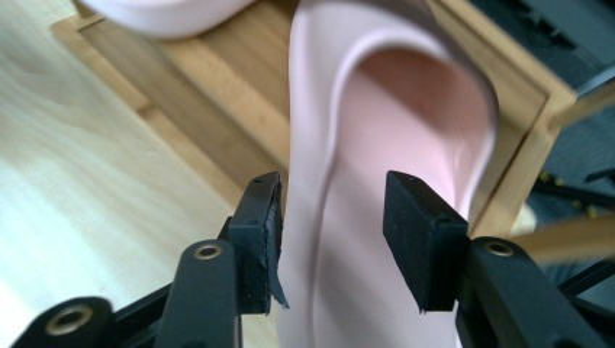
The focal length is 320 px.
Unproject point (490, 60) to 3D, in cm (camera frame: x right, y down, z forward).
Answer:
(15.2, -9.4, 25.8)

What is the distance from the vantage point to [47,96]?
0.35m

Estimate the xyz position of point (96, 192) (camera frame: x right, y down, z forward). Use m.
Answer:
(-0.219, 0.019, 0.325)

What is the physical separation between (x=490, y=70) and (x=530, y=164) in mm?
84

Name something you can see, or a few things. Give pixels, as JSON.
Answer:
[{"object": "slipper", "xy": [406, 94]}]

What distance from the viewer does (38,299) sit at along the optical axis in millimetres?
283

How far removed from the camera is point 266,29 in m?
0.21

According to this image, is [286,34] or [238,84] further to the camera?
[286,34]

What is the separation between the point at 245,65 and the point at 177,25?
0.142 ft

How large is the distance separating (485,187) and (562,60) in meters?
1.91

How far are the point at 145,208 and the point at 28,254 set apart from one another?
106 mm

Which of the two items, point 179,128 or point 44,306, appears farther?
point 179,128

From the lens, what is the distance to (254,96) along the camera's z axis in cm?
18.8

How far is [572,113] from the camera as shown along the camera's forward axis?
22.5 cm

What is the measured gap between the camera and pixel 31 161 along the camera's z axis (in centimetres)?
32.0

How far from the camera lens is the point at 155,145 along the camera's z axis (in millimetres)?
357

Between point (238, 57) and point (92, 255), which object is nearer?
point (238, 57)

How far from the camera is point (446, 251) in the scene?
7.3cm
